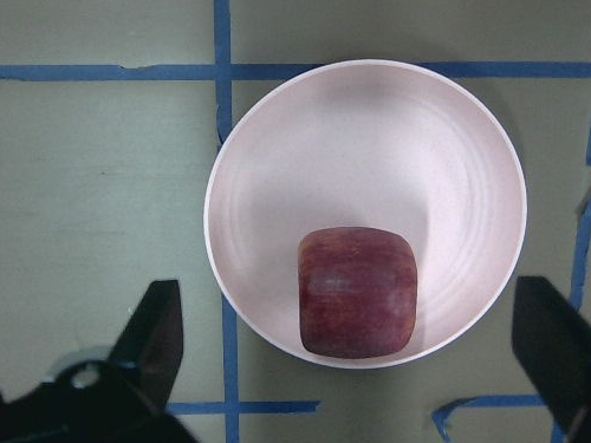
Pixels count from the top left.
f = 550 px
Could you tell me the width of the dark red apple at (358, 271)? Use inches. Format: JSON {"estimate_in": 2.5}
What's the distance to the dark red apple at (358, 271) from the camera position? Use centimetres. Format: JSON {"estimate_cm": 29.5}
